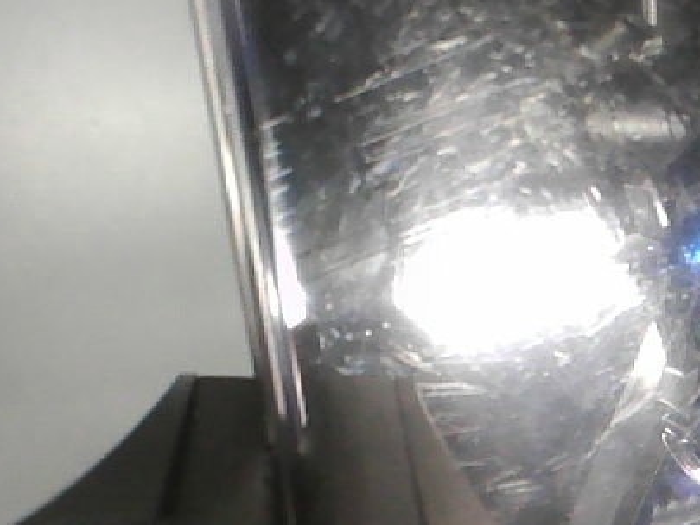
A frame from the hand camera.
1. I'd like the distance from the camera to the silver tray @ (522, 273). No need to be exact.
0.18 m
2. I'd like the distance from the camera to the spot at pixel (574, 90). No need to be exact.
0.17 m
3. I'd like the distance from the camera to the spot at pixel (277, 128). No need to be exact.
0.16 m
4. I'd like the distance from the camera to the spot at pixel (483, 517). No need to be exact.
0.09 m
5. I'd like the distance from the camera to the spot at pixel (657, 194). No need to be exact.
0.18 m
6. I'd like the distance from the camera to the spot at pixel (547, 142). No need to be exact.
0.17 m
